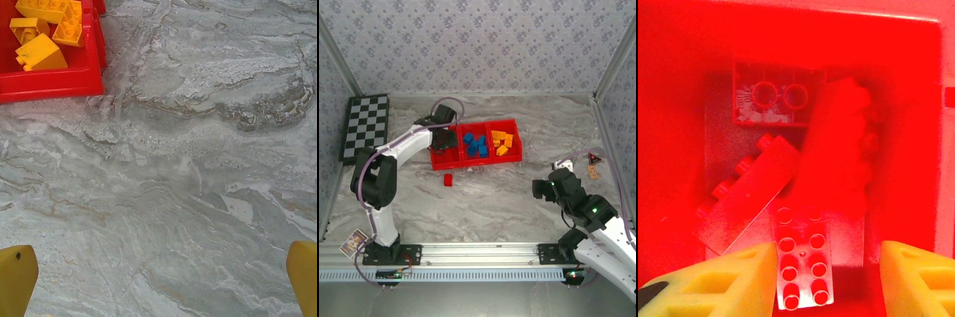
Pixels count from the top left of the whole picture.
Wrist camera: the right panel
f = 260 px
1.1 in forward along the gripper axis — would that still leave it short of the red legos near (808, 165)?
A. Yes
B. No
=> A.
